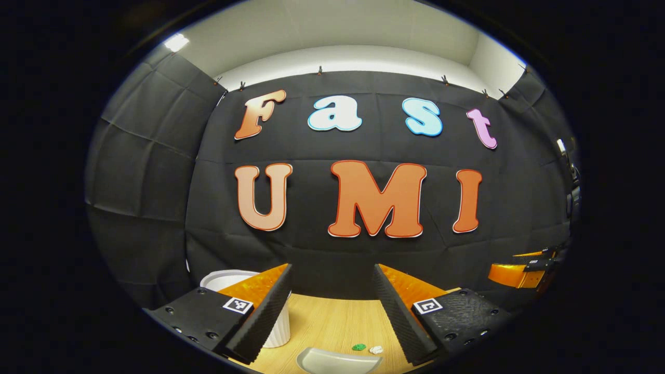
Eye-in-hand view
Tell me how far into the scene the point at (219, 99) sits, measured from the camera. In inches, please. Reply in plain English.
The point at (219, 99) sits 30.1 in from the camera.
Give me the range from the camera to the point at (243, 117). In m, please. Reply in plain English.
The depth of the point at (243, 117) is 0.683 m.
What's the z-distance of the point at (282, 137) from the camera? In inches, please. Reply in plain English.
The distance from the camera to the point at (282, 137) is 23.9 in.
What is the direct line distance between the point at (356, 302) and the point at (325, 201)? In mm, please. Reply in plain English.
As the crow flies, the point at (356, 302) to the point at (325, 201) is 483 mm.
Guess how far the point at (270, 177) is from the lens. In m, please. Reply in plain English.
Relative to the camera, the point at (270, 177) sits at a depth of 0.587 m.
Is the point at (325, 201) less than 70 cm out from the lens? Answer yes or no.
Yes.
